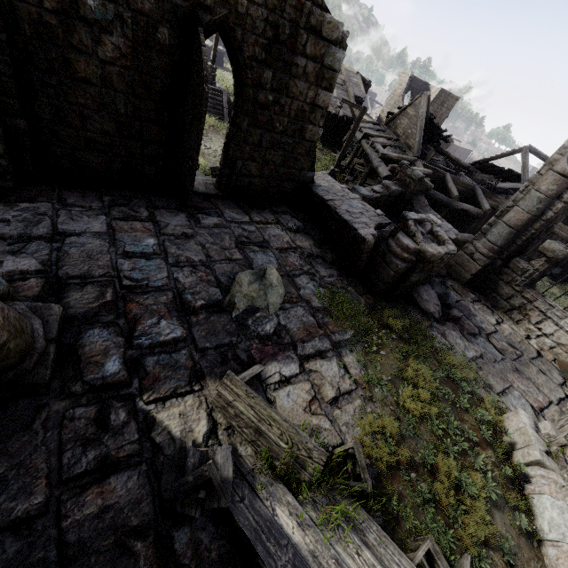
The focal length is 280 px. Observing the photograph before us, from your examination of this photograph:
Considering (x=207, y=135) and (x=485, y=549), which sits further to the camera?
(x=207, y=135)

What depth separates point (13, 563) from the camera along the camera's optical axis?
8.77 ft

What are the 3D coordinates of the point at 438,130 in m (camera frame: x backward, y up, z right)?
(-22.09, 11.98, 12.05)

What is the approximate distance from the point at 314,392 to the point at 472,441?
3245 mm

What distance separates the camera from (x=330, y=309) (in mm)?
6855

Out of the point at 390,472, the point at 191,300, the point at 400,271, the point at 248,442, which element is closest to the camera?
the point at 248,442

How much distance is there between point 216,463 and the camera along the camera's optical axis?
344cm

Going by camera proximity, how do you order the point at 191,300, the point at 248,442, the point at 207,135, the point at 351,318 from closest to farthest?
the point at 248,442 < the point at 191,300 < the point at 351,318 < the point at 207,135

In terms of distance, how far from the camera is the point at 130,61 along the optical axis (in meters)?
5.82

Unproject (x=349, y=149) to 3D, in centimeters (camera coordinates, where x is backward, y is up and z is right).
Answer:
(-2792, 1322, 641)

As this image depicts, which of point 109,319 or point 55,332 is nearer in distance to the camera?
point 55,332

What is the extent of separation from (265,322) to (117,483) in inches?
133

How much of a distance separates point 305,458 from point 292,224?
23.1 feet

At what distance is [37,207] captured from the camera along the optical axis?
5.88 m

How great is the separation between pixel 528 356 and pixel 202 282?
9962mm

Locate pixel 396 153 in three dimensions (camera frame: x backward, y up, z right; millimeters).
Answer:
(-18062, 8269, 7140)

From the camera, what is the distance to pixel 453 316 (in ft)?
28.2

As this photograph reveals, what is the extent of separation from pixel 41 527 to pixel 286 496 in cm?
261

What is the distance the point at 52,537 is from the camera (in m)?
2.87

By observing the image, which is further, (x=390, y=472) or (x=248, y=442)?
(x=390, y=472)

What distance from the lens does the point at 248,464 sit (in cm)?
391

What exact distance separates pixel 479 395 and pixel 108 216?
9589mm

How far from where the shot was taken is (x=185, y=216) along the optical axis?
758 cm
